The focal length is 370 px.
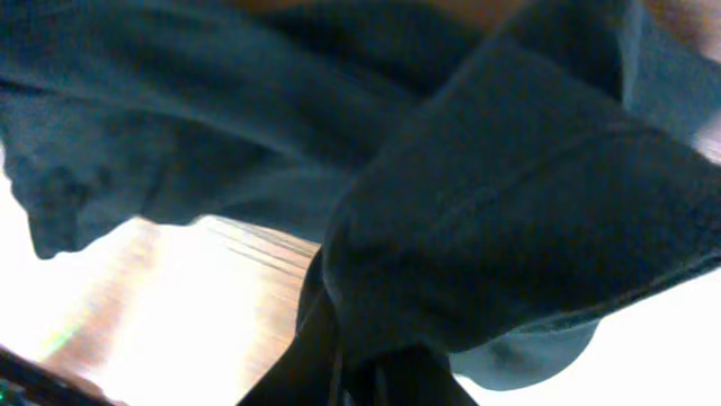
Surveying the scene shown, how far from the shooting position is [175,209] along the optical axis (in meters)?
0.20

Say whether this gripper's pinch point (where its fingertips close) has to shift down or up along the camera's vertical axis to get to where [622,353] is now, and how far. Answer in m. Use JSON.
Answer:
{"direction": "down", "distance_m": 0.043}

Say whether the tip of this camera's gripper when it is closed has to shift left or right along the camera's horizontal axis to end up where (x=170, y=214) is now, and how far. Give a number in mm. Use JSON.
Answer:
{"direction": "left", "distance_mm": 102}

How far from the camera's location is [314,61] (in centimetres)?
15.0

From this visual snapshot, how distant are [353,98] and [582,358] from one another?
18.2 centimetres

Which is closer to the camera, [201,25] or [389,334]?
[389,334]

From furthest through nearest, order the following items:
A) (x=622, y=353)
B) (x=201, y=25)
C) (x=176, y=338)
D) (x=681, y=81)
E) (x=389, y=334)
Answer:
(x=176, y=338) → (x=622, y=353) → (x=201, y=25) → (x=681, y=81) → (x=389, y=334)

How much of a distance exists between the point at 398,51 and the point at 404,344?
0.12m

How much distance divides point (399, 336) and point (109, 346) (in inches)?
16.05

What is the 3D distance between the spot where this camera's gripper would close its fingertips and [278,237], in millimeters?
135

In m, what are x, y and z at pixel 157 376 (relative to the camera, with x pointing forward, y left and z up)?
(0.358, 0.198, -0.172)

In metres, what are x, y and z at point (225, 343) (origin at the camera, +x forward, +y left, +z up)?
(0.293, 0.106, -0.114)

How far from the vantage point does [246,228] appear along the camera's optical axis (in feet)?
0.74

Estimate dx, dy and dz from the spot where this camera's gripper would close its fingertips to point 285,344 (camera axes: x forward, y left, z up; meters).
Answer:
(0.175, 0.053, -0.071)

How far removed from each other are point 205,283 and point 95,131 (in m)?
0.12

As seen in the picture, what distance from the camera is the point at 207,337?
29.7cm

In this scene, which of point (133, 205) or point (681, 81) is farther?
point (133, 205)

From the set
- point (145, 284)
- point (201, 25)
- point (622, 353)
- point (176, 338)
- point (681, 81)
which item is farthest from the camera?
point (176, 338)

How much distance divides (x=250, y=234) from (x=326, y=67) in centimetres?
11.9

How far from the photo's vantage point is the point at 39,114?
0.20m

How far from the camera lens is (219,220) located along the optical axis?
9.04 inches

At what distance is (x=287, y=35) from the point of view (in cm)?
14.9

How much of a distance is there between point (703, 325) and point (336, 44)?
0.21 meters

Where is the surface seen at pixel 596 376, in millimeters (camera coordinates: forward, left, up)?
(198, -131, -95)

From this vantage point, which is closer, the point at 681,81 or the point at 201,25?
the point at 681,81

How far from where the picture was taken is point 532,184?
10.8cm

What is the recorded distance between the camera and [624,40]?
0.394ft
